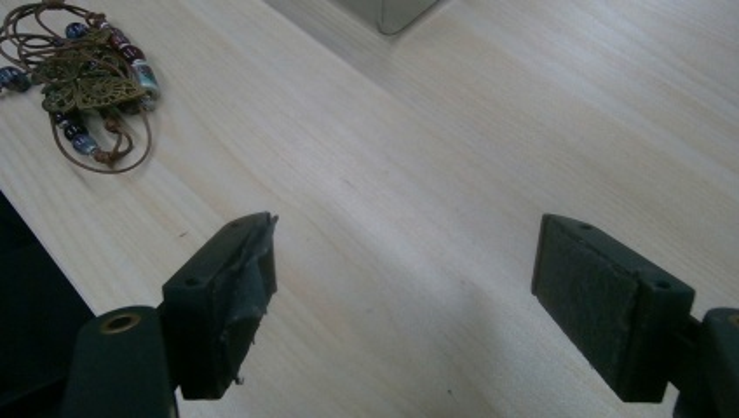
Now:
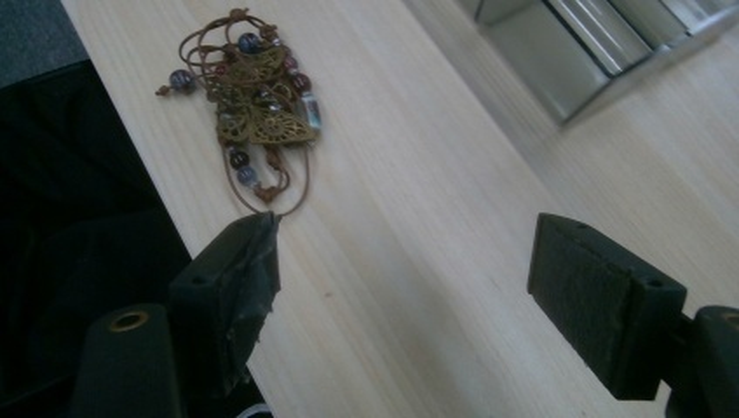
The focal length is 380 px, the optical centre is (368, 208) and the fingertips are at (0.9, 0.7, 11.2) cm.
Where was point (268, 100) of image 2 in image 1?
[97, 72]
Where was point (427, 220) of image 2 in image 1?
[275, 145]
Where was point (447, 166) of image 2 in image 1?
[287, 95]
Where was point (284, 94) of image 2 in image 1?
[112, 63]
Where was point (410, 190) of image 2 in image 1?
[254, 124]
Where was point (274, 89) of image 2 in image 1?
[101, 60]
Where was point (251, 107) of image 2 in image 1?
[78, 79]
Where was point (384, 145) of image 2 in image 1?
[224, 91]
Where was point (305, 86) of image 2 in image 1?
[137, 56]
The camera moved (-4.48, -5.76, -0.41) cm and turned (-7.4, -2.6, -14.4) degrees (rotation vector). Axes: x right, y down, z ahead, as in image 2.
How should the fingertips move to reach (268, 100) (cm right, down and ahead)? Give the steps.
Match in image 1: (97, 72)
Lens distortion: small
Without the rotation = (97, 72) rotated by (7.4, 2.6, 14.4) degrees = (154, -46)
Disparity in y = -46 − 100 = -146 px
Pixels from centre = -46 − 208 = -254 px
Depth = (focal length × move down − pixels from centre × move ahead) ÷ disparity = (380 × (-5.76) − (-254) × (-0.41)) ÷ (-146) = (-2188.8 − 104.14) ÷ (-146) = -2292.94 ÷ (-146) = 15.7 cm
Right of the camera = (x − centre x) × depth ÷ focal length = (268 − 368) × 15.7 ÷ 380 = -4.1 cm
Down from the camera = (y − centre y) × depth ÷ focal length = (100 − 208) × 15.7 ÷ 380 = -4.5 cm
Offset = (right, down, depth) − fingertips = (-4.1, -4.5, 15.7) − (0.9, 0.7, 11.2) = (-5.0, -5.2, 4.5) cm
Is that point where the fingertips would close? no
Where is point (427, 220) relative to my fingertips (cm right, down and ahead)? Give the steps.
Match in image 1: (275, 145)
Lens distortion: small
Without the rotation = (275, 145) rotated by (7.4, 2.6, 14.4) degrees = (315, 75)
Disparity in y = 75 − 220 = -145 px
Pixels from centre = 75 − 208 = -133 px
Depth = (focal length × move down − pixels from centre × move ahead) ÷ disparity = (380 × (-5.76) − (-133) × (-0.41)) ÷ (-145) = (-2188.8 − 54.53) ÷ (-145) = -2243.33 ÷ (-145) = 15.5 cm
Right of the camera = (x − centre x) × depth ÷ focal length = (427 − 368) × 15.5 ÷ 380 = 2.4 cm
Down from the camera = (y − centre y) × depth ÷ focal length = (220 − 208) × 15.5 ÷ 380 = 0.5 cm
Offset = (right, down, depth) − fingertips = (2.4, 0.5, 15.5) − (0.9, 0.7, 11.2) = (1.5, -0.2, 4.3) cm
Is that point where the fingertips would close? no
